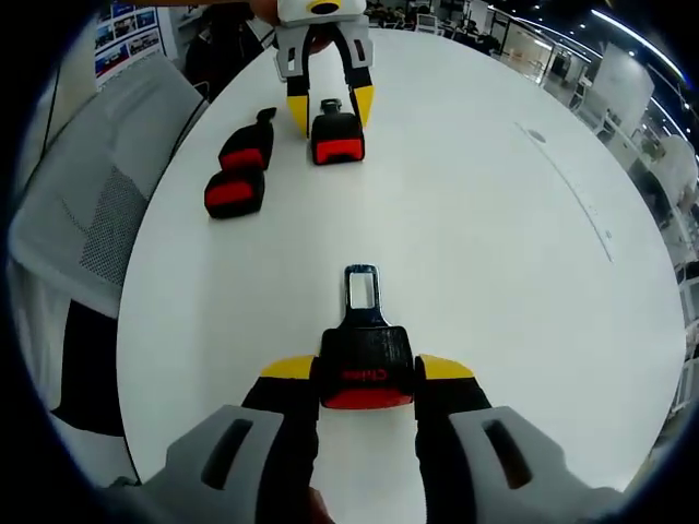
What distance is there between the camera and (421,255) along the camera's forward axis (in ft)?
0.57

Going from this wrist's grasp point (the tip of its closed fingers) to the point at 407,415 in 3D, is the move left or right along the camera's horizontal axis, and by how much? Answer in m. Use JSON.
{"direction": "right", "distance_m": 0.028}

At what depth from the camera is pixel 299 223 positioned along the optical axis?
186 mm

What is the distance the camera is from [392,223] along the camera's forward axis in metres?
0.19

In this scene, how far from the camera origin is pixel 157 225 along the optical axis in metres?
0.18

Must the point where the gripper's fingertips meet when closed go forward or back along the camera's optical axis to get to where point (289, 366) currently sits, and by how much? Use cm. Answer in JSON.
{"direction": "back", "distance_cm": 3.2}

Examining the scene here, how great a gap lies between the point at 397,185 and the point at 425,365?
16.7 cm

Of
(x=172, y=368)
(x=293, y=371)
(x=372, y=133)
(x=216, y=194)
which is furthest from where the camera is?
(x=372, y=133)

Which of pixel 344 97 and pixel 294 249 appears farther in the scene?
pixel 344 97

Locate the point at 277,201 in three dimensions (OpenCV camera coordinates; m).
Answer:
(-0.071, -0.056, 0.197)

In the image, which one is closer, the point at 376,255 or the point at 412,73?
the point at 376,255

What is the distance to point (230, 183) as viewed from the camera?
0.16 meters

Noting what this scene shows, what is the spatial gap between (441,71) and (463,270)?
0.56m

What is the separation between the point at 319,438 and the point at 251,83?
0.62m

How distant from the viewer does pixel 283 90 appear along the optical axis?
0.33 metres

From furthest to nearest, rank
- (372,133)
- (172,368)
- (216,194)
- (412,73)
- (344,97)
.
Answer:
(412,73) > (344,97) > (372,133) > (216,194) > (172,368)

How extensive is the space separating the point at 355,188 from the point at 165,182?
0.847 ft

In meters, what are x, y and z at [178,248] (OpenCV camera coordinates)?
(-0.167, -0.014, 0.171)

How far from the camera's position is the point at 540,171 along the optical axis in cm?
25.5

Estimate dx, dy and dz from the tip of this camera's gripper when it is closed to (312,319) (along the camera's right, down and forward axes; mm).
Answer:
(-33, -24, 23)

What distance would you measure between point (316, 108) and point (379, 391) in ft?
1.12

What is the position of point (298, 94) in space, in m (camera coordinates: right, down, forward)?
(-0.057, -0.168, 0.182)

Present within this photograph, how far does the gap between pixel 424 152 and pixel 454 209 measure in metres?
0.09

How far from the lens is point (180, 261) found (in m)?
0.17

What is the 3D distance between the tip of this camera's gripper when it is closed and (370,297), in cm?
4.7

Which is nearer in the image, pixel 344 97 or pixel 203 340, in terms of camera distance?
pixel 203 340

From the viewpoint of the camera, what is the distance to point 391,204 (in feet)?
0.65
